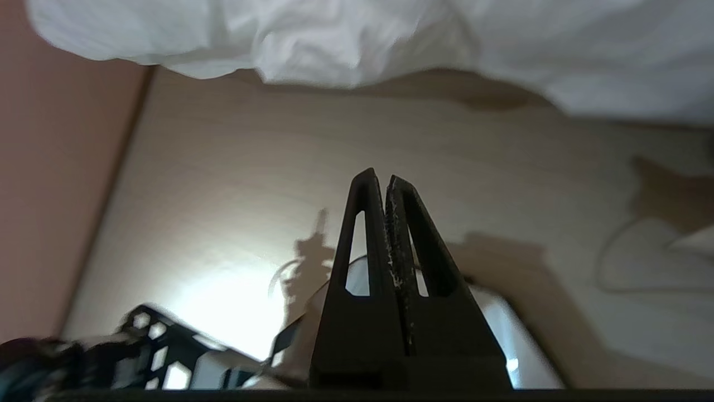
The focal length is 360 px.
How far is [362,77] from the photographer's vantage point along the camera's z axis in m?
0.335

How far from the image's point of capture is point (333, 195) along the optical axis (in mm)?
977

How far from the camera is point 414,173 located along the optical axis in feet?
2.767
